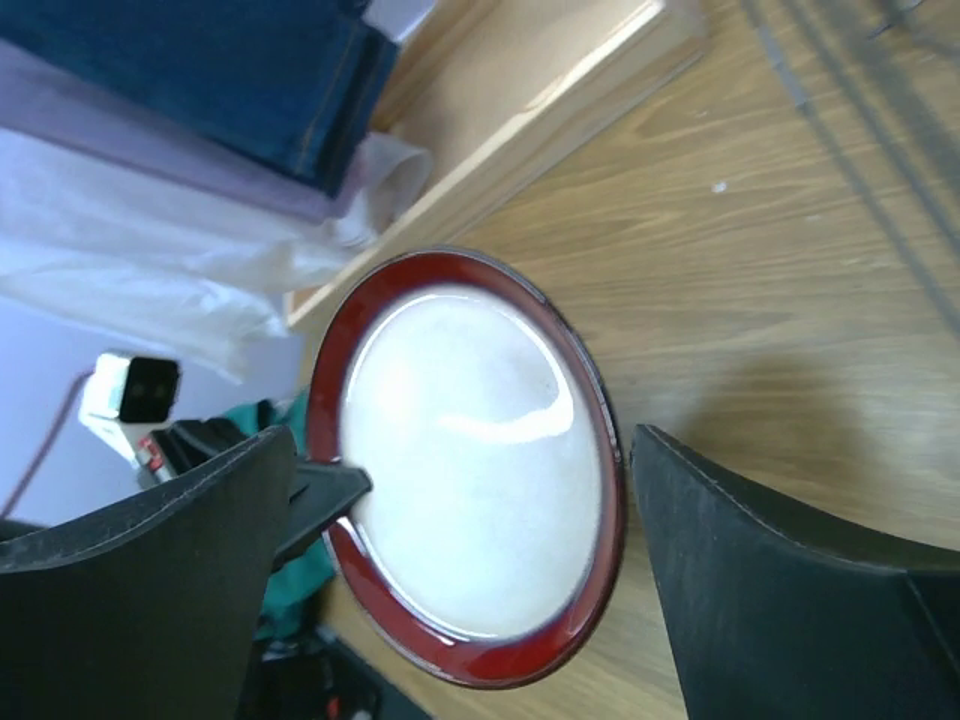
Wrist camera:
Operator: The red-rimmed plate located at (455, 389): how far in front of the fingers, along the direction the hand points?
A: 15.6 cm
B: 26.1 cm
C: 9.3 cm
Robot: C: 9.3 cm
